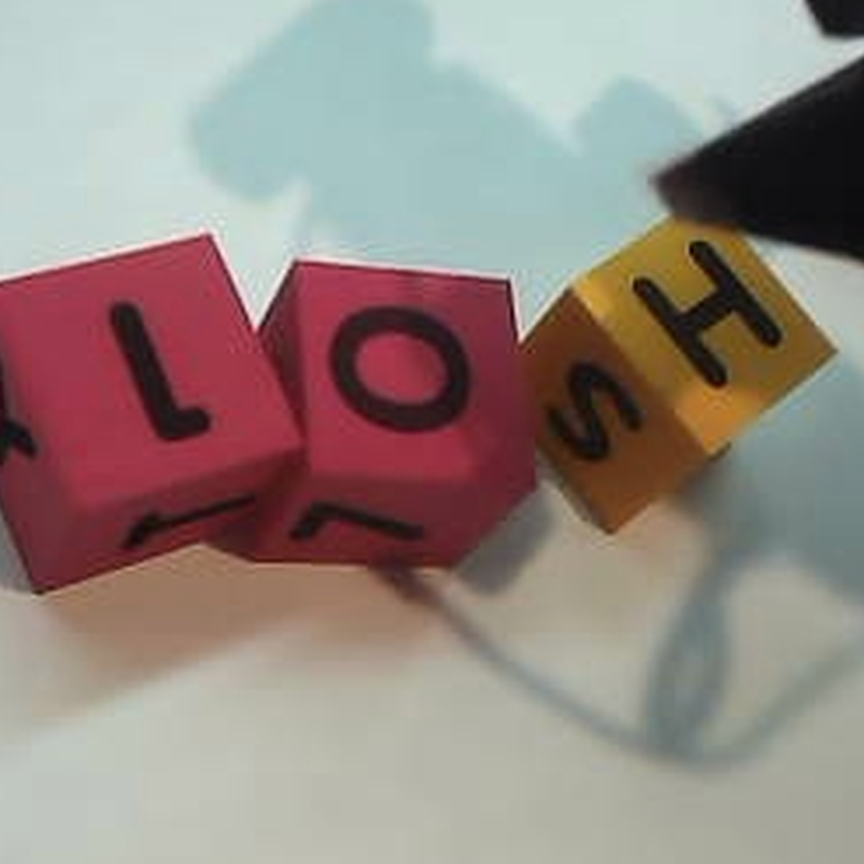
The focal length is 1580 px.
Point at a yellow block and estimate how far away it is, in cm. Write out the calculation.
Position in the image: (673, 341)
Edge pixels: (584, 275), (725, 444)
Size in pixels = √((725 - 584)² + (444 - 275)²) = 220 px
Actual size ≈ 4.6 cm
Distance from the camera = focal length × actual size / size in pixels = 1580 × 4.6 / 220 = 33.0 cm
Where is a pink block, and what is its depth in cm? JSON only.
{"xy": [124, 407], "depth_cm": 29.5}
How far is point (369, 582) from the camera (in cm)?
37.0
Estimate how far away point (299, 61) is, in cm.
41.5
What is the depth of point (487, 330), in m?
0.344
